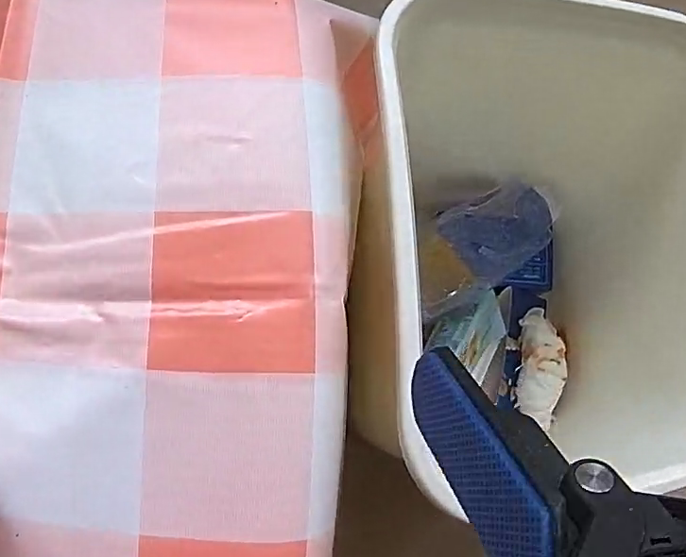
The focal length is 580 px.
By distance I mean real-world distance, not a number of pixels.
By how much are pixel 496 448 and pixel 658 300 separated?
31.7 cm

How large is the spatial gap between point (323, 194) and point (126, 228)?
0.07 m

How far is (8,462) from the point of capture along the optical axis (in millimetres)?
168

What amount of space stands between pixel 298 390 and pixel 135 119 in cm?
11.6

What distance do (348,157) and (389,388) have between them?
3.46 inches

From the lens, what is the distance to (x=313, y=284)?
0.655 feet

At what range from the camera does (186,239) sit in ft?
0.64

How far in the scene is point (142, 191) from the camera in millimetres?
197

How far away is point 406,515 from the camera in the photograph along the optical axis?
1.487 ft

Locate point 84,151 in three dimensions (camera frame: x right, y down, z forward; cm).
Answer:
(-9.4, -4.6, 19.6)

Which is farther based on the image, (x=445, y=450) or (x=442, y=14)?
(x=442, y=14)

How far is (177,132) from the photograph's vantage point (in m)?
0.20

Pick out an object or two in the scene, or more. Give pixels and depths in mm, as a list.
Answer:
- white bin [653, 146]: 326 mm

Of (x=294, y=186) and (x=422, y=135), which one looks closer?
(x=294, y=186)

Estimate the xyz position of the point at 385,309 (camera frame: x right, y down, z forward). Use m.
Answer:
(0.016, 0.011, 0.209)

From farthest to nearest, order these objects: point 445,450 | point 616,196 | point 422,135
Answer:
point 616,196 → point 422,135 → point 445,450

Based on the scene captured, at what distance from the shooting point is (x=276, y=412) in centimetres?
18.8

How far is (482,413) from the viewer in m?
0.10
